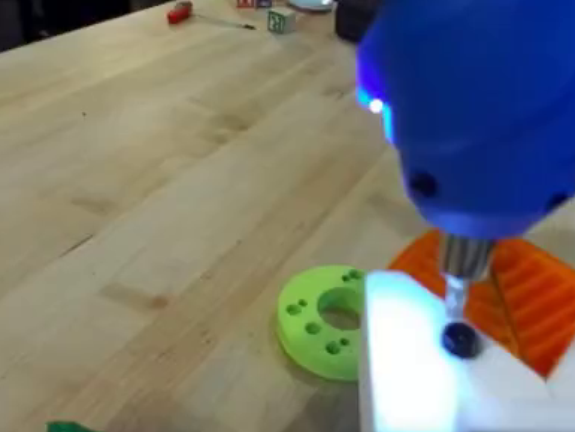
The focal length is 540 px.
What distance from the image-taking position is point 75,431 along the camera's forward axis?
27.6 centimetres

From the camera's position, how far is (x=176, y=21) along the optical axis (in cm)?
81.6

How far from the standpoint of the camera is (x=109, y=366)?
0.34 meters

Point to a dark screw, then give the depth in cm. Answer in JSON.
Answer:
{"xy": [459, 338], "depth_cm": 11.1}

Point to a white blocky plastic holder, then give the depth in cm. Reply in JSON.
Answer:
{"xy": [493, 381], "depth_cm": 10.2}

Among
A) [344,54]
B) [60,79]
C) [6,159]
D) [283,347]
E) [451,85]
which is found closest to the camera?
[451,85]

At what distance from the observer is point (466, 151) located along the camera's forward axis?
0.10 m

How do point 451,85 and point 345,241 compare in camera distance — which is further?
point 345,241

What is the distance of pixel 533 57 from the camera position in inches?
3.28

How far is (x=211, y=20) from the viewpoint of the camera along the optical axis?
2.758 feet

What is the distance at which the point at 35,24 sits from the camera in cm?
268.8

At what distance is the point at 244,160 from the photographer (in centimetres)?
53.7

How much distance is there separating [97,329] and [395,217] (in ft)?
0.86

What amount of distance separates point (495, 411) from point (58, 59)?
69.9cm

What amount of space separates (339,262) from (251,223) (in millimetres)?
82

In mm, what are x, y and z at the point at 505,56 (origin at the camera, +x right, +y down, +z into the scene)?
(35, -26, 84)

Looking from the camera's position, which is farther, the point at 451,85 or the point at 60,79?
the point at 60,79

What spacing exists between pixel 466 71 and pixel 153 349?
0.31 m

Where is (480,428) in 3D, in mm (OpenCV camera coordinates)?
(31, 34, 84)
